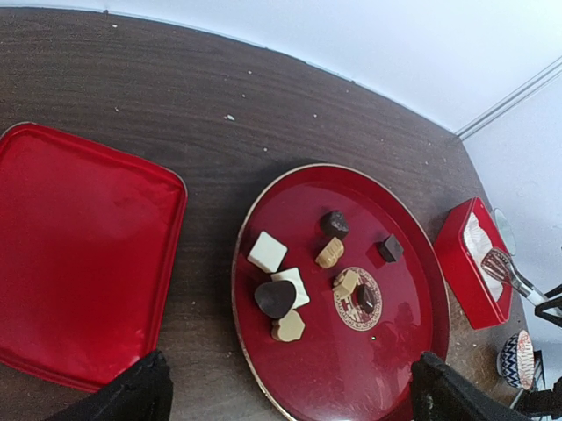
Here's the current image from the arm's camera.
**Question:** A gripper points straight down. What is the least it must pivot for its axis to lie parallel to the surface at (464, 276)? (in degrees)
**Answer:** 0

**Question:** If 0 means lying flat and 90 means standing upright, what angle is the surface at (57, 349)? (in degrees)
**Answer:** 3

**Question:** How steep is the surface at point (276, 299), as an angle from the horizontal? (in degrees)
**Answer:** 19

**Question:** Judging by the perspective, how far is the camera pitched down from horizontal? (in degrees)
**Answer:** 50

